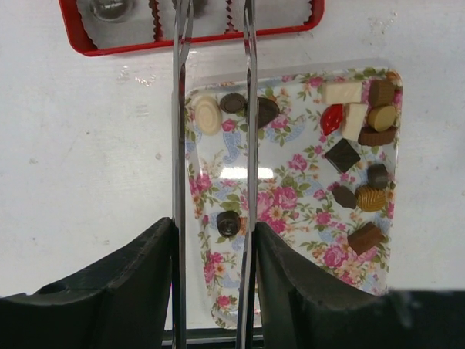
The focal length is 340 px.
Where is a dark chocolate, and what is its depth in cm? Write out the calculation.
Pixel: (342, 156)
Endpoints: (334, 146), (351, 166)
Span in the image = sqrt((351 - 334)^2 + (166 - 146)^2) = 26 px
True span: about 2.6 cm
Distance = focal length * true span / span in the image = 340 * 2.6 / 26 = 34.0 cm
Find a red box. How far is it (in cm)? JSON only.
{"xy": [83, 45], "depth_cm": 27.3}
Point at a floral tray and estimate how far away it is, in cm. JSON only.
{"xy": [315, 224], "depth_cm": 37.9}
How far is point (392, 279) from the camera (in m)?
0.410
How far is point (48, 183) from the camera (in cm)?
36.9
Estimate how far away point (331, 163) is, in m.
0.344
